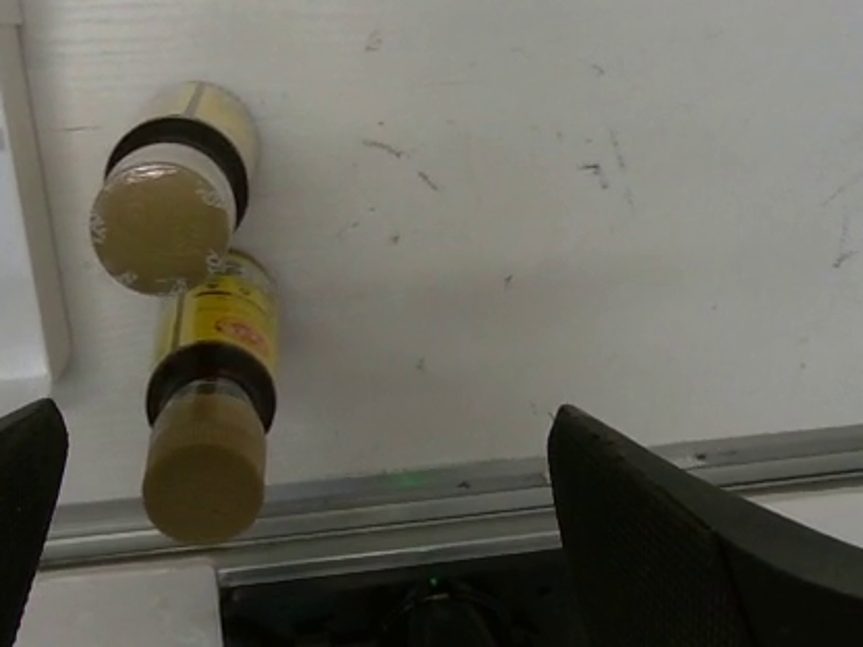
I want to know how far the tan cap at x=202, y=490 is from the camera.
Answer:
The depth of the tan cap at x=202, y=490 is 18.4 centimeters.
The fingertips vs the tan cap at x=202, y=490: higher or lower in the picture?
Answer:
The fingertips are higher in the picture.
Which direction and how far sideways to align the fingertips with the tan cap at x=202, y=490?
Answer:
Seen from the wrist camera, the tan cap at x=202, y=490 is offset from the fingertips by 2.5 centimeters to the left.
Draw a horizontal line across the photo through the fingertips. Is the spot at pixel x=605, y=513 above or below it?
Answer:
The spot at pixel x=605, y=513 appears below the fingertips in the photo.
